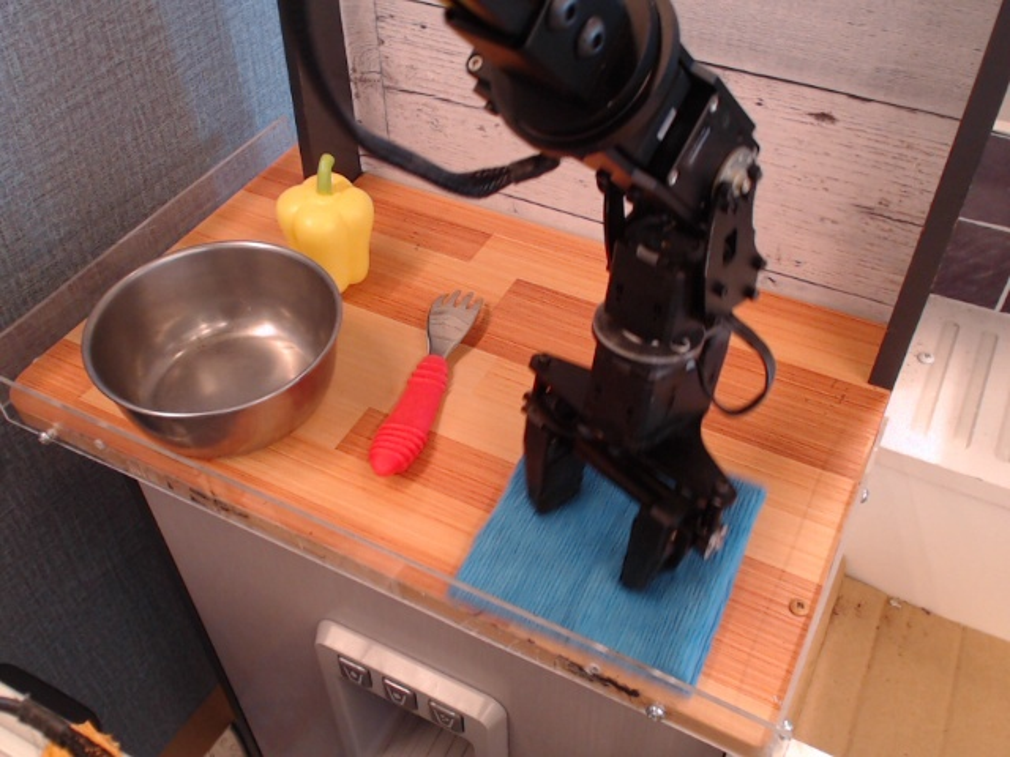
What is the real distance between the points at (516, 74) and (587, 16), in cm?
2.8
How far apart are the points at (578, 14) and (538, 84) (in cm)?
2.5
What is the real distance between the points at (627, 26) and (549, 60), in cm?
2.6
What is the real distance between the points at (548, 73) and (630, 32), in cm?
2.8
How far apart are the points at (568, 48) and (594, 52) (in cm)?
1.0
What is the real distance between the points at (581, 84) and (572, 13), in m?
0.019
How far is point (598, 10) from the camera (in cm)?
21.1
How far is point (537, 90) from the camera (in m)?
0.237
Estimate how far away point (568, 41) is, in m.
0.209
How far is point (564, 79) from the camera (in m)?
0.214
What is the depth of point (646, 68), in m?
0.223
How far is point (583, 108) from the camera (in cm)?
22.7
